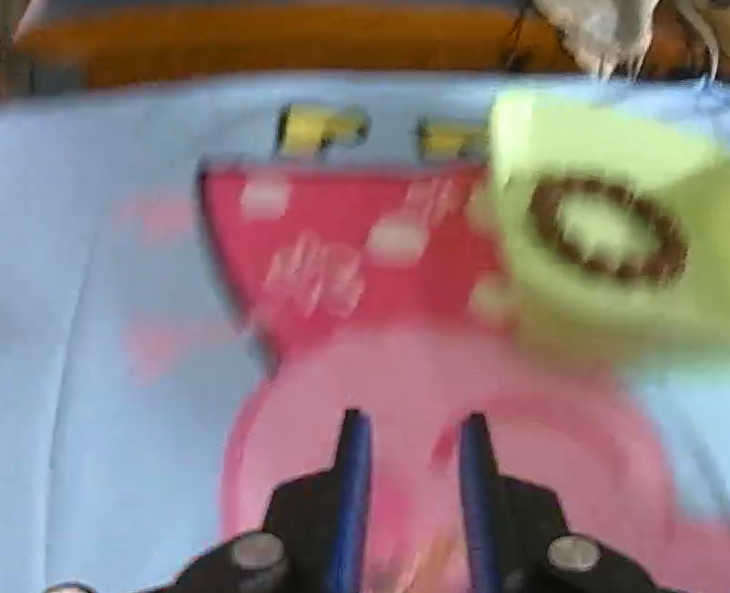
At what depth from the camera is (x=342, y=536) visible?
8.3cm

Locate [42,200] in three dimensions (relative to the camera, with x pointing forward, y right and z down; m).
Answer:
(0.284, -0.164, -0.047)

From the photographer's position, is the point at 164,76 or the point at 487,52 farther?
the point at 487,52

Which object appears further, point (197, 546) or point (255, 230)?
point (255, 230)

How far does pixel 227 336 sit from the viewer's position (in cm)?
24.6

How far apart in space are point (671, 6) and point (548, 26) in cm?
17.6

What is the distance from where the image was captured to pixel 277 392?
23.1 centimetres

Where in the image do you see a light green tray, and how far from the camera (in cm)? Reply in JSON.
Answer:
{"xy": [686, 298], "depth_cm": 29.6}

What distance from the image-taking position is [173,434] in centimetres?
21.2

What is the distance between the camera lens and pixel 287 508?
9.2 cm

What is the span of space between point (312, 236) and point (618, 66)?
0.35m

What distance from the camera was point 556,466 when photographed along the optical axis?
0.22m

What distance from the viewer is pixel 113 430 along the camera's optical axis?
20.9 centimetres

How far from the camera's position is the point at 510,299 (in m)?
0.28

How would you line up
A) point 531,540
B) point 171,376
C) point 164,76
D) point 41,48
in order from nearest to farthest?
point 531,540
point 171,376
point 41,48
point 164,76

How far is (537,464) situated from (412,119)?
240 millimetres

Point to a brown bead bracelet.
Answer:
(611, 237)

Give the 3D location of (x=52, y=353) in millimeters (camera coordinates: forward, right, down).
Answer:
(226, -125, 23)

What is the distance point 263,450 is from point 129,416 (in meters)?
0.05
